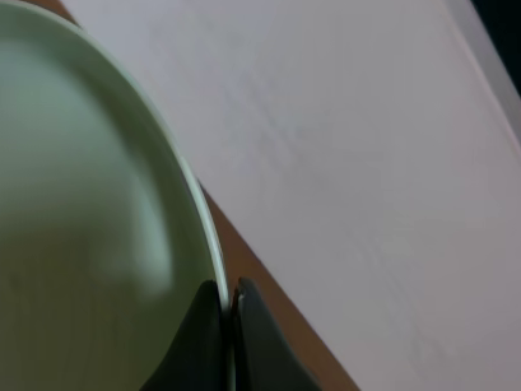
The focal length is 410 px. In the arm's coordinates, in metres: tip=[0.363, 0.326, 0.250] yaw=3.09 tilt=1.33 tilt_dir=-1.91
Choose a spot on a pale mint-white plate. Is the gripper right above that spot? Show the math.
Pale mint-white plate: at (18, 250)
Spot straight below the gripper: (88, 357)
Error right in the picture ≈ -0.025 m
Error up in the picture ≈ 0.029 m
Picture right, in the arm's axes = (cos(yaw), sin(yaw)) = (cos(3.09), sin(3.09)) = (-0.999, 0.052)
Picture up, in the arm's axes = (-sin(yaw), cos(yaw)) = (-0.052, -0.999)
Move = error right * picture right + error up * picture up = -0.025 * (-0.999, 0.052) + 0.029 * (-0.052, -0.999) = (0.023, -0.030) m
Target = tip + move = (0.363, 0.326) + (0.023, -0.030) = (0.386, 0.296) m
Length of the move = sqrt(0.023^2 + (-0.030)^2) = 0.038 m
Lined up (within 0.02 m)? 0.038 >= 0.02, so no
